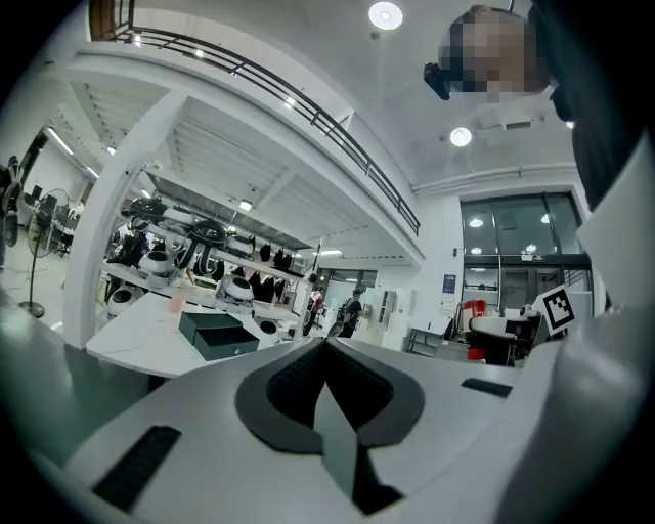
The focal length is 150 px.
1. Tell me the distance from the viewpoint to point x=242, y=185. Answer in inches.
102.2 inches
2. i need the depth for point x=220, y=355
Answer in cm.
41.6 centimeters
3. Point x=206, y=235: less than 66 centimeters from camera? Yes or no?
no
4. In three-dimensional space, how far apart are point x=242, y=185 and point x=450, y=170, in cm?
529.9 centimeters
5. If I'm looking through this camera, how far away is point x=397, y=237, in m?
2.780 meters
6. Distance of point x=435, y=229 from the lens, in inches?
147.7 inches
